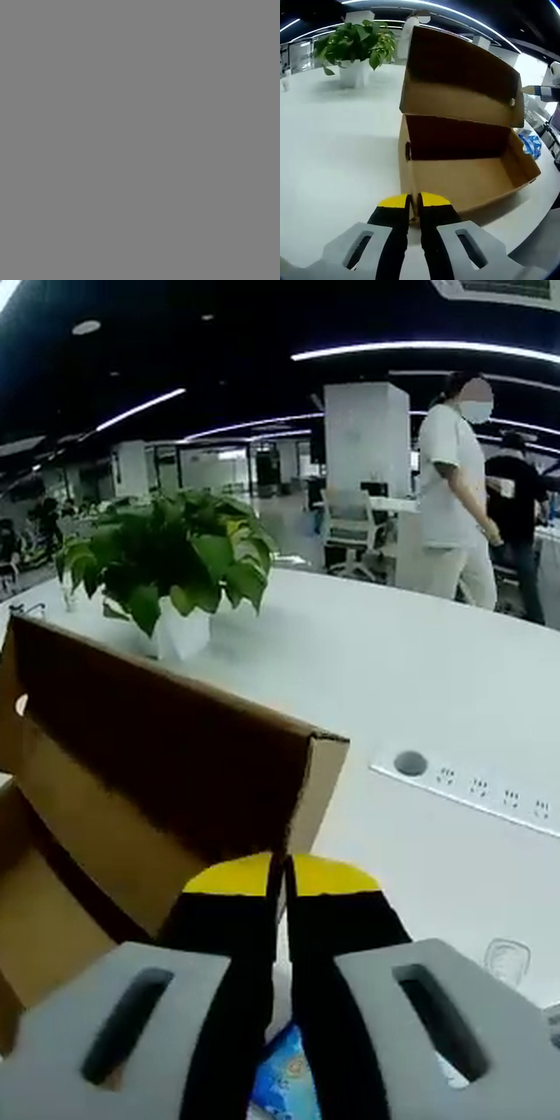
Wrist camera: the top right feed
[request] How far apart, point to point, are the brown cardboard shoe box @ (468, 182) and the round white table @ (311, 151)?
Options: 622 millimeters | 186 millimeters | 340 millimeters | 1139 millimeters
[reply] 340 millimeters
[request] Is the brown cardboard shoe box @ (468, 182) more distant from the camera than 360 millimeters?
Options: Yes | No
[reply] No
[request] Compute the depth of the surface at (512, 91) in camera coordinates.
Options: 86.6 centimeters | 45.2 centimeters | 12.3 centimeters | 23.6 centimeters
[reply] 23.6 centimeters
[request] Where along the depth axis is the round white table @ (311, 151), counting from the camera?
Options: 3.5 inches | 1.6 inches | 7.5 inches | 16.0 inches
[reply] 7.5 inches
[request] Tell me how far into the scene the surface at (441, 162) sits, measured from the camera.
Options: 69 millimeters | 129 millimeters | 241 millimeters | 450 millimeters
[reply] 241 millimeters
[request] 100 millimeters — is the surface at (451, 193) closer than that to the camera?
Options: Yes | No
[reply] No
